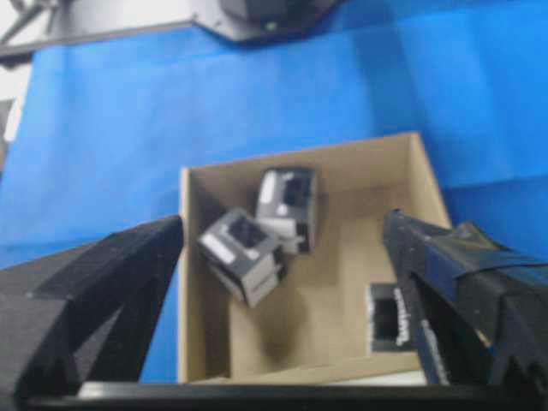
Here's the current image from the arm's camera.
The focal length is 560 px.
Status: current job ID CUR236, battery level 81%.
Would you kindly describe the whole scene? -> An open cardboard carton sits on a bright blue surface, with a few small black-and-pale box-shaped items inside it. Dark gripper fingers reach in from the left and right edges of the view, and the picture is a little blurry.
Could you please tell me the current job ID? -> The current job ID is CUR236.
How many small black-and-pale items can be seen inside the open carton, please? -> Three items.
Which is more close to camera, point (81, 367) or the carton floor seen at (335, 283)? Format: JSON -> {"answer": "point (81, 367)"}
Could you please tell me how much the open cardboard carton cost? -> I'm afraid the photo can't tell me what the carton cost.
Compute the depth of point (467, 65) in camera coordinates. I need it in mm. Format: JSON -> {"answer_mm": 644}
